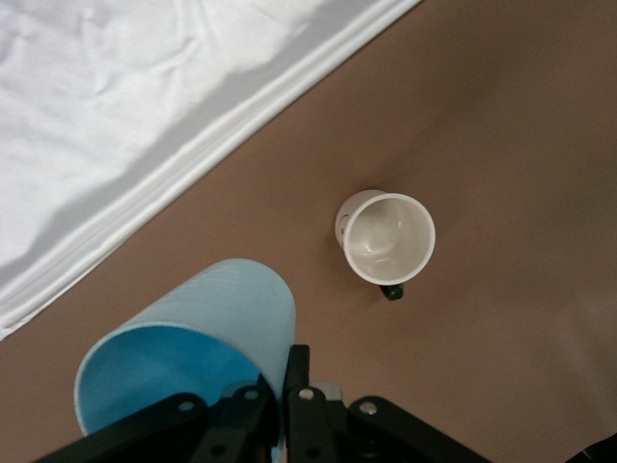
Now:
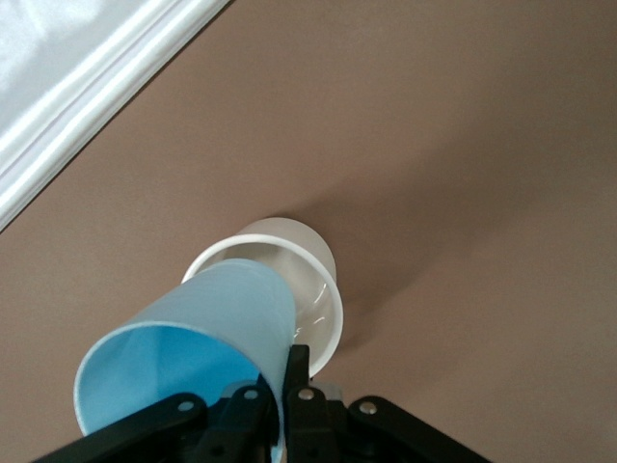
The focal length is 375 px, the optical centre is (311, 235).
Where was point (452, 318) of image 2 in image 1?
[468, 254]
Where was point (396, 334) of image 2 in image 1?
[436, 265]
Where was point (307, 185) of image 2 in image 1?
[389, 171]
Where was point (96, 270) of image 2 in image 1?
[244, 227]
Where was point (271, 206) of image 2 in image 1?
[366, 184]
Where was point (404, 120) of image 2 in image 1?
[447, 134]
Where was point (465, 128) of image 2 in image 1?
[480, 140]
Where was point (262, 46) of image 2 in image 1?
[368, 86]
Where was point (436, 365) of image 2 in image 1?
[458, 284]
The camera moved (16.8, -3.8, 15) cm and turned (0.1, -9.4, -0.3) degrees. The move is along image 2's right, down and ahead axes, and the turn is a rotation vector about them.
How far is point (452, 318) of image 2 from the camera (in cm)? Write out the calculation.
Same point in image 1: (468, 254)
Lens distortion: small
Without the rotation = (468, 254) rotated by (-0.1, 9.4, 0.3) degrees = (546, 257)
Shift in x = 546 − 452 = 94 px
Pixels from centre = 546 − 311 = 235 px
Depth = (focal length × move right − pixels from centre × move ahead) / shift = (375 × 16.8 − 235 × 15) / 94 = (6300 − 3525) / 94 = 2775 / 94 = 29.5 cm
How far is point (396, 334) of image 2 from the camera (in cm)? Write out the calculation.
Same point in image 1: (436, 265)
Lens distortion: small
Without the rotation = (436, 265) rotated by (-0.1, 9.4, 0.3) degrees = (509, 269)
Shift in x = 509 − 396 = 113 px
Pixels from centre = 509 − 311 = 198 px
Depth = (focal length × move right − pixels from centre × move ahead) / shift = (375 × 16.8 − 198 × 15) / 113 = (6300 − 2970) / 113 = 3330 / 113 = 29.5 cm
